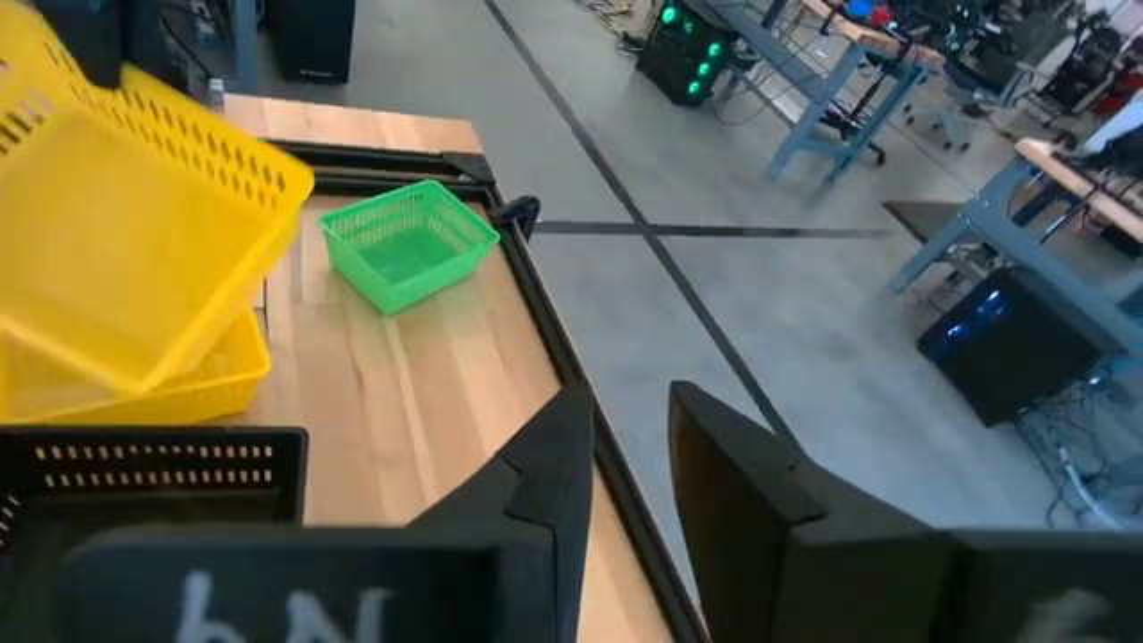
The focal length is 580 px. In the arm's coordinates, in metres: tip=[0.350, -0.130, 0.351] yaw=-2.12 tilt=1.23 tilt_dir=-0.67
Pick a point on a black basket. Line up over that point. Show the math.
Black basket: at (93, 481)
Spot straight below the gripper: below the picture
Offset right in the picture ≈ -0.204 m
Offset up in the picture ≈ 0.112 m
Picture right, in the arm's axes = (cos(yaw), sin(yaw)) = (cos(-2.12), sin(-2.12)) = (-0.522, -0.853)
Picture up, in the arm's axes = (-sin(yaw), cos(yaw)) = (0.853, -0.522)
Move = offset right × picture right + offset up × picture up = -0.204 × (-0.522, -0.853) + 0.112 × (0.853, -0.522) = (0.202, 0.116) m
Goal = tip + move = (0.350, -0.130) + (0.202, 0.116) = (0.552, -0.014) m
Length of the move = √(0.202² + 0.116²) = 0.233 m
Lined up before moving (within 0.02 m)? 0.233 ≥ 0.02, so no
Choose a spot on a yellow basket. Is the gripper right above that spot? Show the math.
Yellow basket: at (152, 199)
Spot straight below the gripper: below the picture
Offset right in the picture ≈ -0.186 m
Offset up in the picture ≈ 0.176 m
Picture right, in the arm's axes = (cos(yaw), sin(yaw)) = (cos(-2.12), sin(-2.12)) = (-0.522, -0.853)
Picture up, in the arm's axes = (-sin(yaw), cos(yaw)) = (0.853, -0.522)
Move = offset right × picture right + offset up × picture up = -0.186 × (-0.522, -0.853) + 0.176 × (0.853, -0.522) = (0.247, 0.067) m
Goal = tip + move = (0.350, -0.130) + (0.247, 0.067) = (0.597, -0.063) m
Length of the move = √(0.247² + 0.067²) = 0.256 m
Lined up (within 0.02 m)? 0.256 ≥ 0.02, so no
